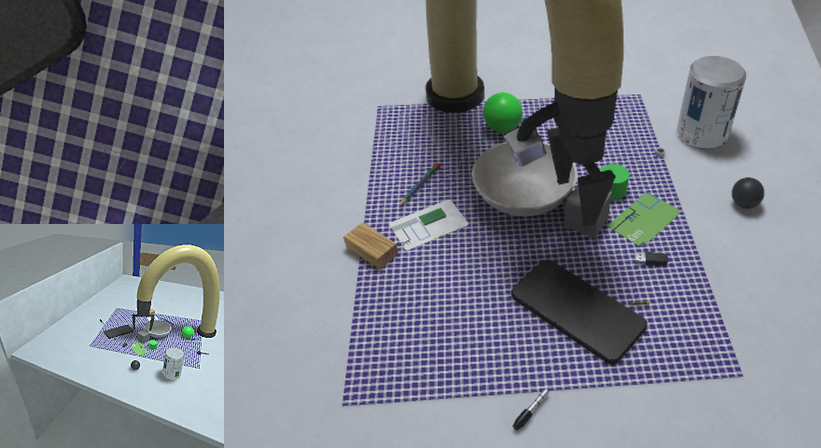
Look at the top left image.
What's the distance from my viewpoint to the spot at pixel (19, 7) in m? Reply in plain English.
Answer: Approximately 0.136 m.
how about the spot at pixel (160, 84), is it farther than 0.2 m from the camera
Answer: No.
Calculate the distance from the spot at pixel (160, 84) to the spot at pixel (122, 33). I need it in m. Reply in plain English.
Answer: Looks like 0.018 m.
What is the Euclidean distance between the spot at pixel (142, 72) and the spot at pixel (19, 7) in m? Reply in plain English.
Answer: ~0.036 m
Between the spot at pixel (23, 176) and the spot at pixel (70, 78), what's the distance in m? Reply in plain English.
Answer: Straight line: 0.035 m.
